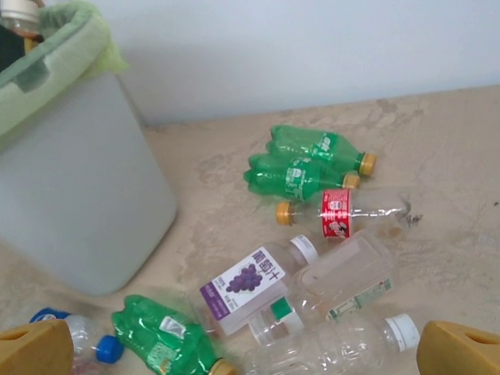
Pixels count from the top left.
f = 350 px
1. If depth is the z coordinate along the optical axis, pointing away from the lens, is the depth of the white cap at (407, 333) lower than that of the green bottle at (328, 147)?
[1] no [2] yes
[2] yes
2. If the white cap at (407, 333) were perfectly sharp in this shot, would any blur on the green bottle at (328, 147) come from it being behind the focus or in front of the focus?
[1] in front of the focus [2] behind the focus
[2] behind the focus
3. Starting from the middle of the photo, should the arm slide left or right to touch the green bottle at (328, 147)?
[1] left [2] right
[2] right
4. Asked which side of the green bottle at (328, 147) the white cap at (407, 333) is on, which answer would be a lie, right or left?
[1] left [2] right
[1] left
